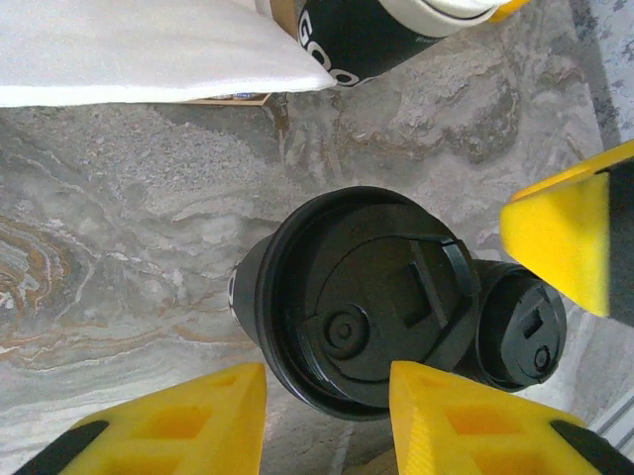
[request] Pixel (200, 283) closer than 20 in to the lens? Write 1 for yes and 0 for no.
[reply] 1
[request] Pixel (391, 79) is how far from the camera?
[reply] 11.9 in
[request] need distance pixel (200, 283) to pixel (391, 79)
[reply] 8.3 in
